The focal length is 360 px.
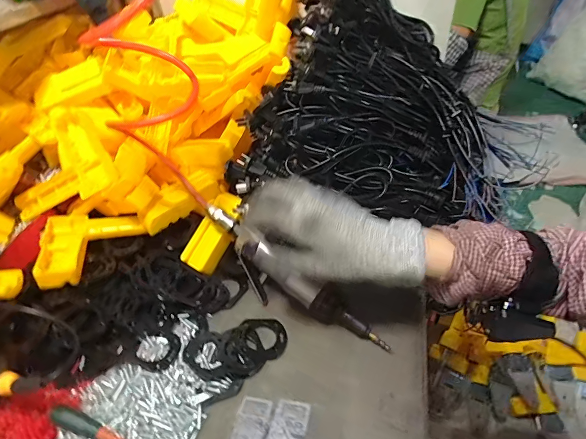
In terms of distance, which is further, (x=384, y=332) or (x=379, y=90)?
(x=379, y=90)

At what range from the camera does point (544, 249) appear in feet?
1.20

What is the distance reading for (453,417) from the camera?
1.03 metres

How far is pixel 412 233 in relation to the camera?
0.34 m

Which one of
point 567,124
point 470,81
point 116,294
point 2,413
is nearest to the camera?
point 2,413

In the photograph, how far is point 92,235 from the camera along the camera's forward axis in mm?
492

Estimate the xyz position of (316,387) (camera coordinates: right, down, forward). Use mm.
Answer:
(25, 174, 377)

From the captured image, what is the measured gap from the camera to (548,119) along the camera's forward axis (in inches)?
76.27

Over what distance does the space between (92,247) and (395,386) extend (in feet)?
1.35

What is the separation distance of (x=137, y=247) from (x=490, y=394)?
1041mm

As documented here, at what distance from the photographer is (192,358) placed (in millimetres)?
395

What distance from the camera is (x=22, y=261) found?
446mm

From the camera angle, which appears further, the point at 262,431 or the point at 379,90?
the point at 379,90

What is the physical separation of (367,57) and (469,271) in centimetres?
35.8

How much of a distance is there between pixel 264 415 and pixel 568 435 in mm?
1050

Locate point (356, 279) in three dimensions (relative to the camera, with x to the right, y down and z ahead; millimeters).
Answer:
(60, 56, 340)

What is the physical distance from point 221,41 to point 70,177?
0.30m

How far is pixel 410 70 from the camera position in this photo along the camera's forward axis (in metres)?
0.55

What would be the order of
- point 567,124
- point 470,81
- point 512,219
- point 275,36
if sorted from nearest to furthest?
1. point 275,36
2. point 470,81
3. point 512,219
4. point 567,124

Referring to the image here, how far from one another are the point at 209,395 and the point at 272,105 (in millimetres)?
389

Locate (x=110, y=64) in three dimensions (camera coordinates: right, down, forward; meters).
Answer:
(-0.250, -0.213, 0.499)

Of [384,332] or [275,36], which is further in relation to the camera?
[275,36]

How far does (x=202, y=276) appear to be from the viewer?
475mm
